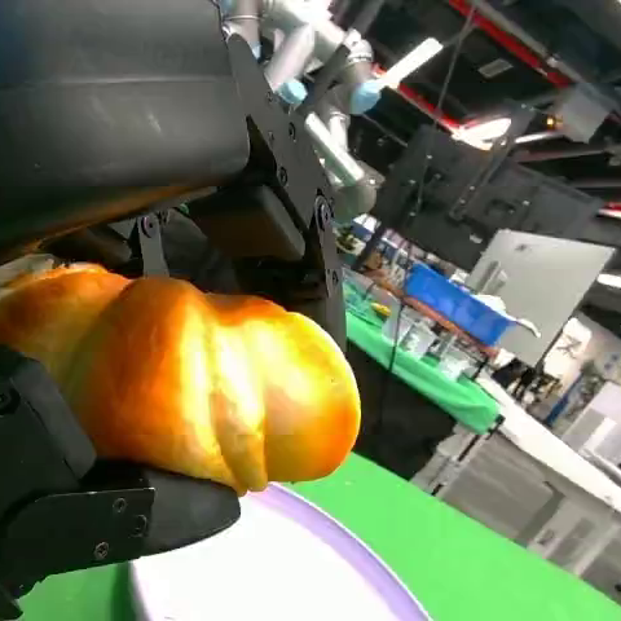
### distance camera the blue bin @ [428, 287]
Use cm. A rough figure will do.
109

### Let me know whether the blue bin @ [428, 287] exceeds 16 centimetres in width.
no

### How long is the blue bin @ [428, 287], as best you can tell? Use cm. A rough figure will do.
23

